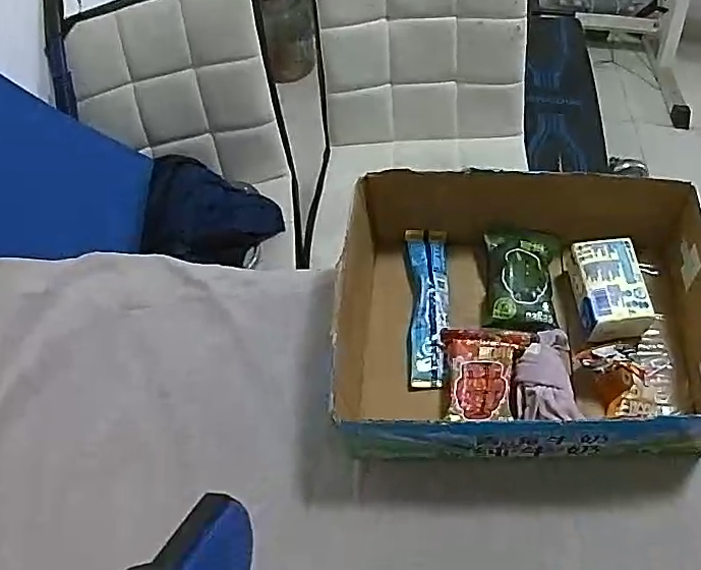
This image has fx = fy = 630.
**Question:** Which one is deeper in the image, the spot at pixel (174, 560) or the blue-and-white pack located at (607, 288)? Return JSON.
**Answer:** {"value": "blue-and-white pack located at (607, 288)"}

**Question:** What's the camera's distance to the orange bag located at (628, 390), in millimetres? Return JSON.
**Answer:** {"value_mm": 485}

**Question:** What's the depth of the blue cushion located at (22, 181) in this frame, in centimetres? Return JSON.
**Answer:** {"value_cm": 84.4}

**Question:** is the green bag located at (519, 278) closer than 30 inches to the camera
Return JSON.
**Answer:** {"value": true}

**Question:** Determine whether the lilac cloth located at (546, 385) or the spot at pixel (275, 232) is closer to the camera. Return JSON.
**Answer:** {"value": "lilac cloth located at (546, 385)"}

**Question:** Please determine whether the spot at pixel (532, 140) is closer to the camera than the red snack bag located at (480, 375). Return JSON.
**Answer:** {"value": false}

